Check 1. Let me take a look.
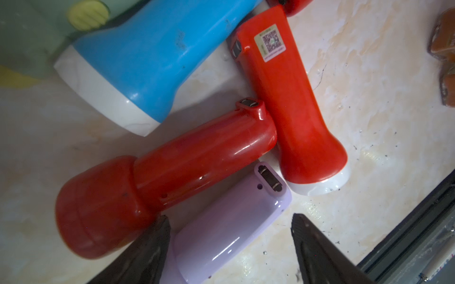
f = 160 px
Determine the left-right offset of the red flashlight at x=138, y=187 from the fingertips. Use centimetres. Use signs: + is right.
-5

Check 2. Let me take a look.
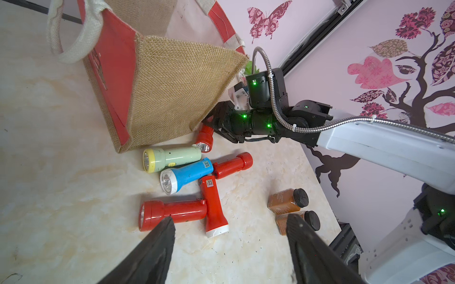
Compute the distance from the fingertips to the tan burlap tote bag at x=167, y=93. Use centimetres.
21

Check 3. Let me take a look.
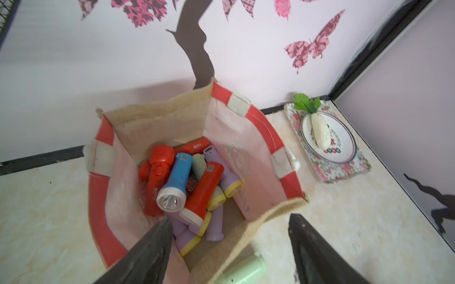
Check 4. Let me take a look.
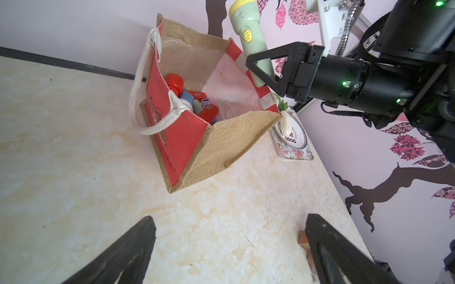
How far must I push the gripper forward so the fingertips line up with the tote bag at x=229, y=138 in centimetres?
19

